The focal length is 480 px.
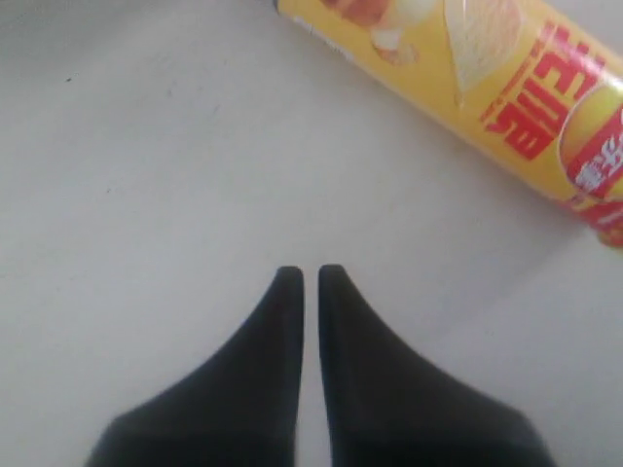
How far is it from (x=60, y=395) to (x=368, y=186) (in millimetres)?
215

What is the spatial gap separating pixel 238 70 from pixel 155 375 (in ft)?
0.600

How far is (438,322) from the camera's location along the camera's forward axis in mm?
277

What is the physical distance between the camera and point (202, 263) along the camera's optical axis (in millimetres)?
279

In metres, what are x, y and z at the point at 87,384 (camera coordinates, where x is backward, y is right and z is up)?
(-0.280, -0.129, -0.100)

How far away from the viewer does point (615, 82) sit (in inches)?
8.14

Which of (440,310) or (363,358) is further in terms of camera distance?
(440,310)

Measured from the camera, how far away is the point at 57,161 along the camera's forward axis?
280 mm

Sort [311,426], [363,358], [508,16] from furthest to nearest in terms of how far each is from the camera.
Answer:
[311,426] > [508,16] > [363,358]

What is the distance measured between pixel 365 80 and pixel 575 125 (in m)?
0.114

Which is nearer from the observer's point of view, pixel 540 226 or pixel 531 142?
pixel 531 142

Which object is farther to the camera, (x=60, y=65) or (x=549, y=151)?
(x=60, y=65)

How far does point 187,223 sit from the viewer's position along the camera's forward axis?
0.279 m

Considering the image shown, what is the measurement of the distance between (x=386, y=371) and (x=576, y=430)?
0.263m

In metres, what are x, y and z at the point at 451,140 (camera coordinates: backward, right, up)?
(-0.276, 0.082, 0.041)

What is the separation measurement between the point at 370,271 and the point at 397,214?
3.7cm

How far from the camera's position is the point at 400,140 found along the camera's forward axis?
0.277 metres

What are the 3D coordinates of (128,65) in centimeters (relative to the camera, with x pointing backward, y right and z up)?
(-28.0, -10.5, 8.5)

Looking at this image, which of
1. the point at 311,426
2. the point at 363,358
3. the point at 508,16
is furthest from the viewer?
the point at 311,426

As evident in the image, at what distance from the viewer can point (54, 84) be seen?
281 mm

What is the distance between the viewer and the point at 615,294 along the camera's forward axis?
0.903ft

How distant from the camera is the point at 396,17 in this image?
0.210m

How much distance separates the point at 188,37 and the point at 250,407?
0.258 meters
